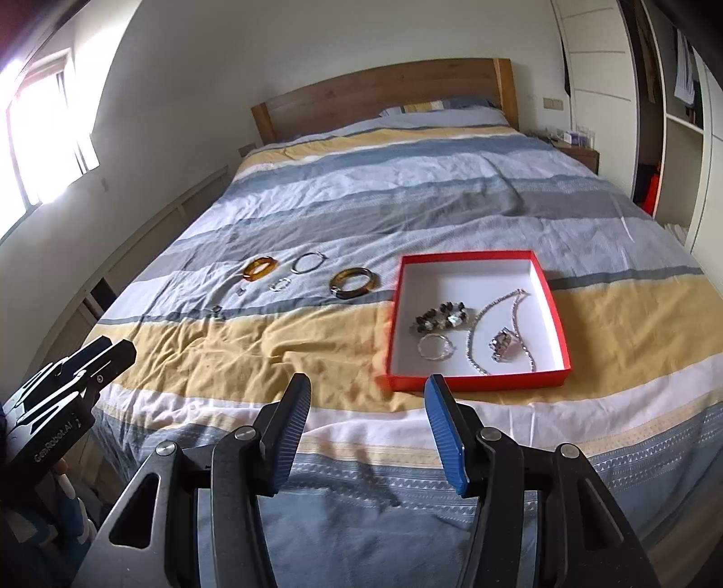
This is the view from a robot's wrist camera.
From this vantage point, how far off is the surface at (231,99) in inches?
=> ~59.9 in.
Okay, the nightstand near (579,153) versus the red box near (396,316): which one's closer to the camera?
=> The red box.
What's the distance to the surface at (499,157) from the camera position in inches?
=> ~31.6 in.
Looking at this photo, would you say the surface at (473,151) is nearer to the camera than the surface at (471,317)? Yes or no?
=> No.
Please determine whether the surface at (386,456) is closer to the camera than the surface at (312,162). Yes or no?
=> Yes.
